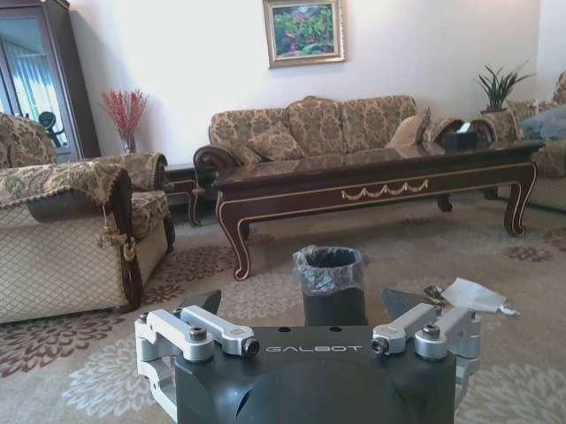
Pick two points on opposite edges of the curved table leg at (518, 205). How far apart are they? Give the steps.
Real span ≈ 36.6 cm
Edge pixels: (513, 235), (525, 168)
Span in the image = √((525 - 513)² + (235 - 168)²) = 68 px
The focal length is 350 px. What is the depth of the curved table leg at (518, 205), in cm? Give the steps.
Depth = focal length × real span / span in the image = 350 × 36.6 / 68 = 188.4 cm
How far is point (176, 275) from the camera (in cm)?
193.1
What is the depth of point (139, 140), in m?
3.52
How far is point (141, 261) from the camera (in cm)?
168.7
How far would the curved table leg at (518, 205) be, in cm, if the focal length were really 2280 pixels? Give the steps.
Depth = focal length × real span / span in the image = 2280 × 36.6 / 68 = 1227.2 cm
